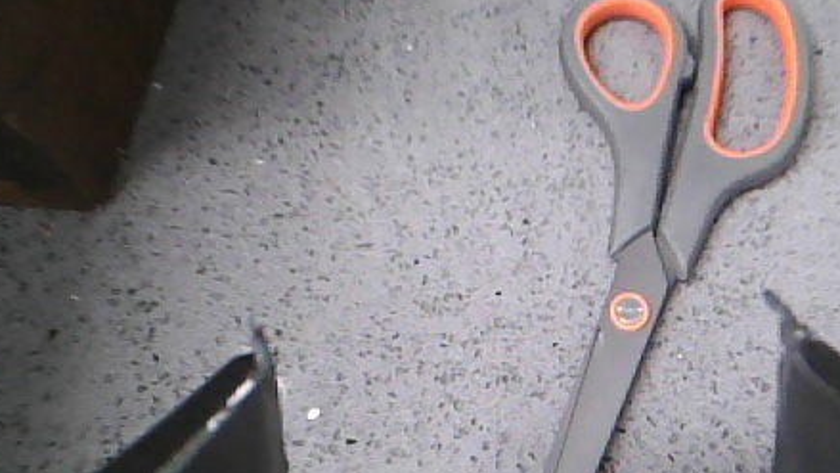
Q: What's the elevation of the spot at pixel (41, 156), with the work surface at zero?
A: Its height is 1.4 inches.
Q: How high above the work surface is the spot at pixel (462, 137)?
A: Its height is 0.0 inches.
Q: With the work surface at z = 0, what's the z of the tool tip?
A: The drop is 5.1 inches.
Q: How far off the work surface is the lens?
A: The camera is at 9.8 inches.
